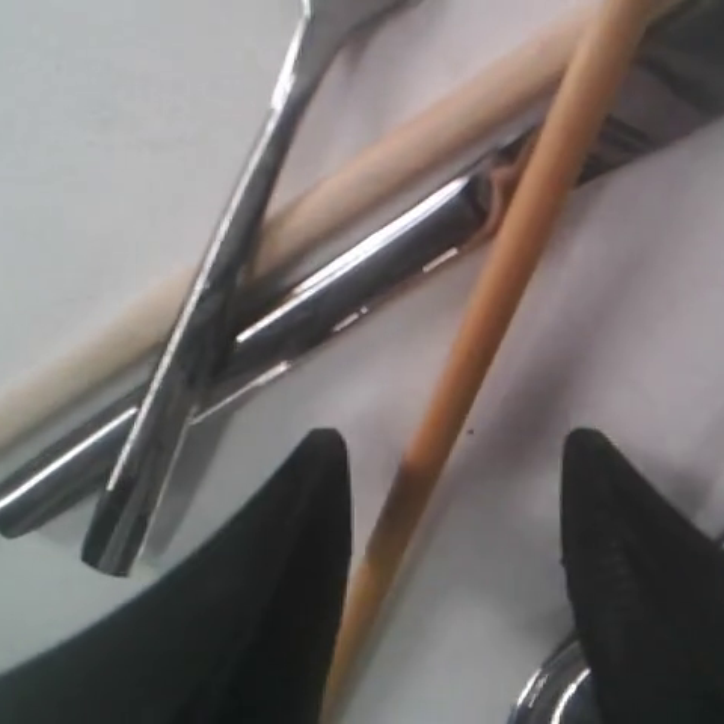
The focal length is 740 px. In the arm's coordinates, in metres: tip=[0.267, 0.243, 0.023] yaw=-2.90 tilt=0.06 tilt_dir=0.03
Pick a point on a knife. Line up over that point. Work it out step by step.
Knife: pixel (329, 303)
Spot straight below the gripper: (451, 461)
Error right in the picture ≈ -0.022 m
Error up in the picture ≈ 0.032 m
Picture right, in the arm's axes = (cos(yaw), sin(yaw)) = (cos(-2.90), sin(-2.90)) = (-0.971, -0.239)
Picture up, in the arm's axes = (-sin(yaw), cos(yaw)) = (0.239, -0.971)
Move = error right × picture right + error up × picture up = -0.022 × (-0.971, -0.239) + 0.032 × (0.239, -0.971) = (0.029, -0.026) m
Goal = tip + move = (0.267, 0.243) + (0.029, -0.026) = (0.296, 0.217) m
Length of the move = √(0.029² + (-0.026)²) = 0.039 m
Lined up before moving (within 0.02 m)? 0.039 ≥ 0.02, so no
